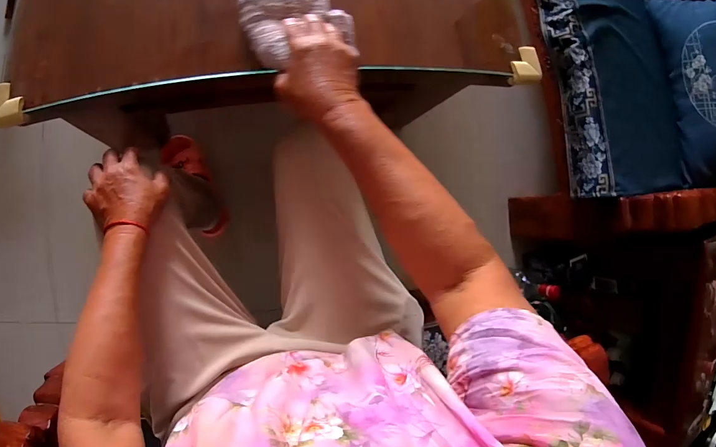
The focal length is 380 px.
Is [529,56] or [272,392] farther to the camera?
[529,56]

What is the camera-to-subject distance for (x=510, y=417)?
0.216 m

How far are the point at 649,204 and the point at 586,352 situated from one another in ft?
1.281

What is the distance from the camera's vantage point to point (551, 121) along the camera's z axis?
897mm

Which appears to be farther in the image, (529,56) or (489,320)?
(529,56)

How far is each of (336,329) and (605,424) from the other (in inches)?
13.29

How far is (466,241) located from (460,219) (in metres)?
0.021

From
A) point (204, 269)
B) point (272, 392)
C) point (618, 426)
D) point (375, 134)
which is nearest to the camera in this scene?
point (618, 426)

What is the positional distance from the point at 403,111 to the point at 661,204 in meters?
0.632

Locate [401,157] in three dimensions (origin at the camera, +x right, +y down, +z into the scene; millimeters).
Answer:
(40, -61, 350)

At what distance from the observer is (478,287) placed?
0.313m

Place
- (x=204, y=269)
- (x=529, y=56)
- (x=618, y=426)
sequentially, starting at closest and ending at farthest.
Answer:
(x=618, y=426) → (x=204, y=269) → (x=529, y=56)

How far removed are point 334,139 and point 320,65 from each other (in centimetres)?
7.8

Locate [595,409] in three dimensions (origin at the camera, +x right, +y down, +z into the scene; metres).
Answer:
(0.149, 0.116, 0.184)

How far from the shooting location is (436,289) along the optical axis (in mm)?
341

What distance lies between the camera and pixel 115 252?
13.10 inches

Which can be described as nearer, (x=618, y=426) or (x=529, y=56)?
(x=618, y=426)

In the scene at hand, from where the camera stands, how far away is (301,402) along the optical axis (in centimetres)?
32.7

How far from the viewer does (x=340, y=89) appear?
0.357 m

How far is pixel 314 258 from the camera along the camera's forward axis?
466 millimetres

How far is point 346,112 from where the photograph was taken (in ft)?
1.153

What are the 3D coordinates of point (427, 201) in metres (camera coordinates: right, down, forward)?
(0.061, -0.019, 0.333)

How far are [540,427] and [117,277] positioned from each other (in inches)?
14.90
